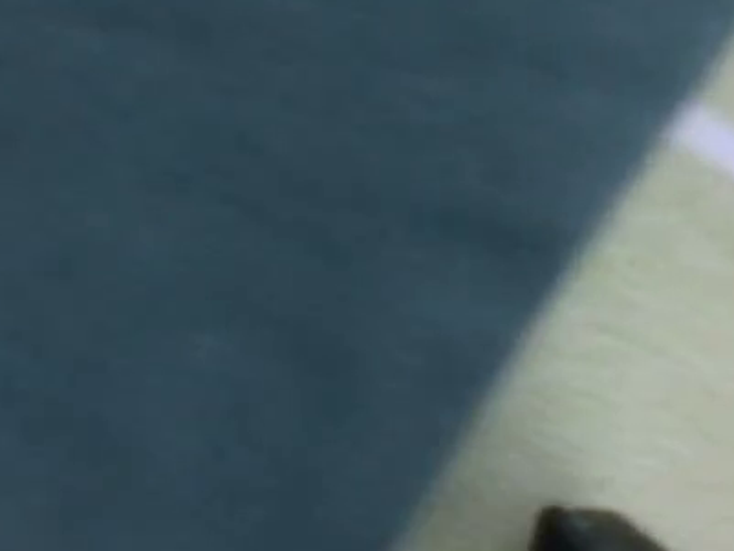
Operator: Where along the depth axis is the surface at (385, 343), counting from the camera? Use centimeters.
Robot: It's 11.1 centimeters away.
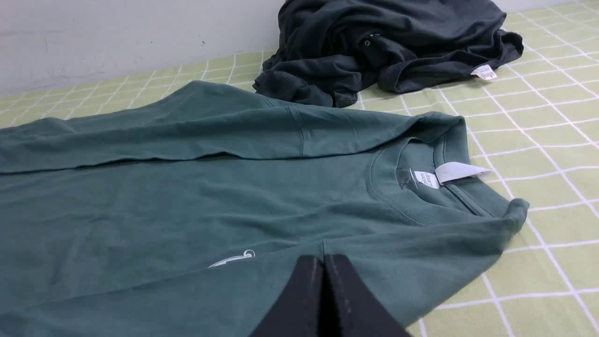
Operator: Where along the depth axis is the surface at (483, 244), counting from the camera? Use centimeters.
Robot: It's 28.1 centimeters away.
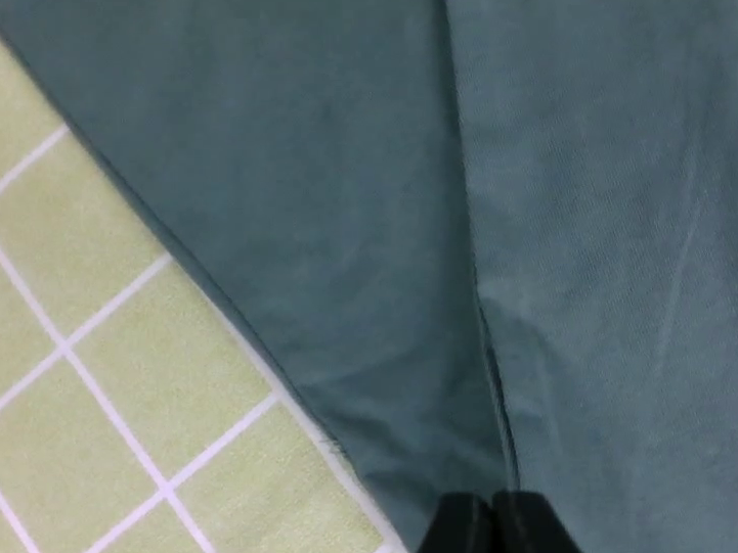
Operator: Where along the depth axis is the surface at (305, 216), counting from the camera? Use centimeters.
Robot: It's 24.4 centimeters away.
